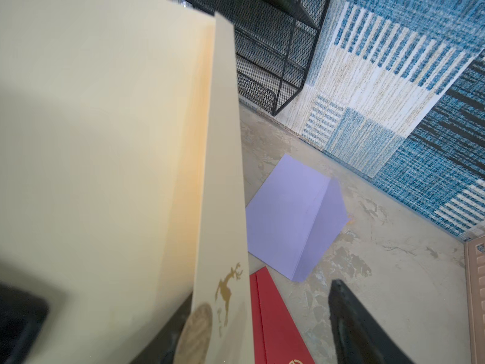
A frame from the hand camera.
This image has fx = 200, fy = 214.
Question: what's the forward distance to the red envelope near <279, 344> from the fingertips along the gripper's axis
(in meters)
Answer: 0.072

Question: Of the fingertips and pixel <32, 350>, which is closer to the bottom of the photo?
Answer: pixel <32, 350>

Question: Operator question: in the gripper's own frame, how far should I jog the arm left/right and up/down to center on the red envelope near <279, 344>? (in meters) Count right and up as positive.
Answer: 0.009, -0.180

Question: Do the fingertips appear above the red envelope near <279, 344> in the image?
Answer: yes

